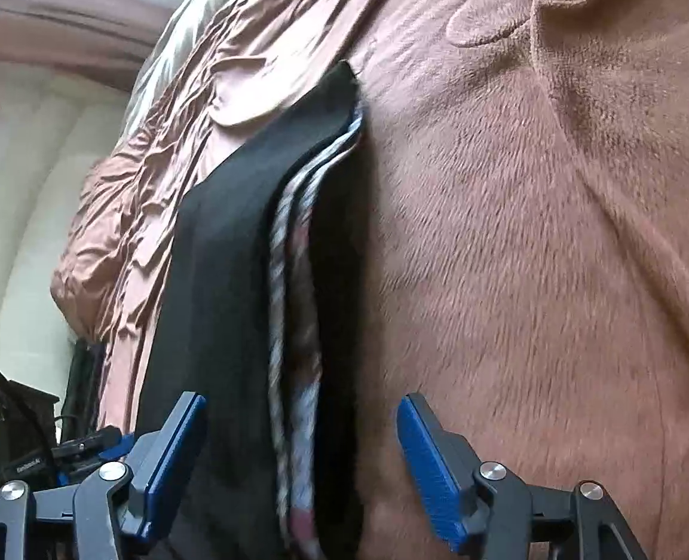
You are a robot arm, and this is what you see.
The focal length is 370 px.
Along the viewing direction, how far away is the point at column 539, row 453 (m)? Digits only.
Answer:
0.083
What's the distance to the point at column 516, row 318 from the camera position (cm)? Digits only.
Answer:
10.3
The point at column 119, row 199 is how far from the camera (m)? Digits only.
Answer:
0.840
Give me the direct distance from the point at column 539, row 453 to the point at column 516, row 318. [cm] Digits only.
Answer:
4.0
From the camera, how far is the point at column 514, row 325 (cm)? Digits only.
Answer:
10.2
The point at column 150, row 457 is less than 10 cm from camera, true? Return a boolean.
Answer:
True
